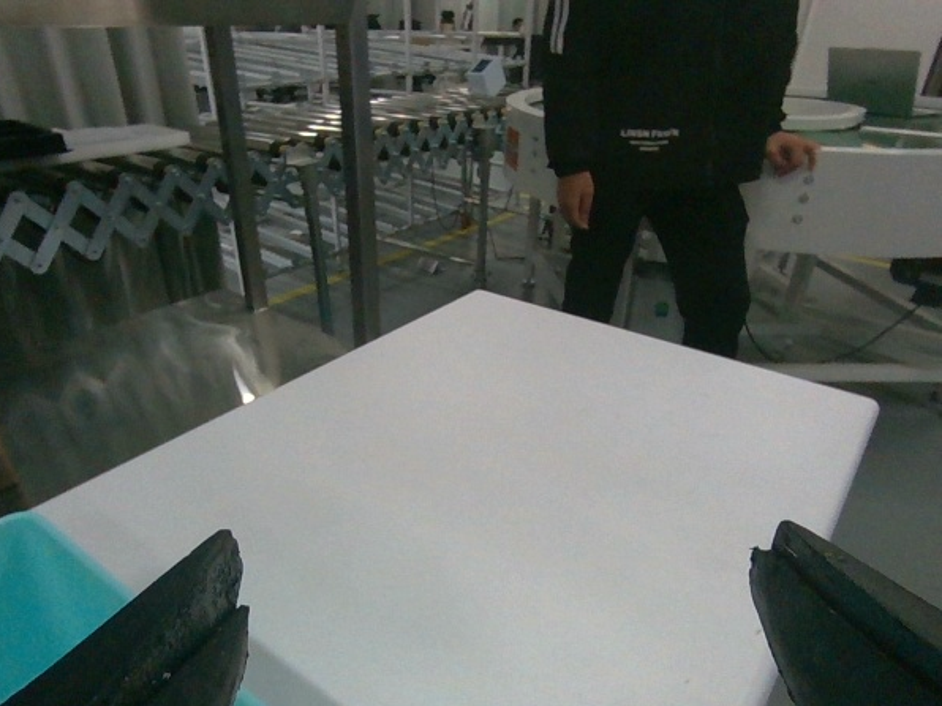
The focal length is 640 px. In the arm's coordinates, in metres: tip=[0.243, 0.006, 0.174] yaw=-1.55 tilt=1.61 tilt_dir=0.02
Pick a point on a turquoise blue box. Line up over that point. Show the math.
Turquoise blue box: at (2, 626)
Spot straight below the gripper: below the picture
Error right in the picture ≈ -0.243 m
Error up in the picture ≈ 0.162 m
Picture right, in the arm's axes = (cos(yaw), sin(yaw)) = (cos(-1.55), sin(-1.55)) = (0.021, -1.000)
Picture up, in the arm's axes = (-sin(yaw), cos(yaw)) = (1.000, 0.021)
Move = error right × picture right + error up × picture up = -0.243 × (0.021, -1.000) + 0.162 × (1.000, 0.021) = (0.157, 0.246) m
Goal = tip + move = (0.243, 0.006) + (0.157, 0.246) = (0.400, 0.252) m
Distance to move = √(0.157² + 0.246²) = 0.292 m
Lined up already (within 0.02 m)? 0.292 ≥ 0.02, so no
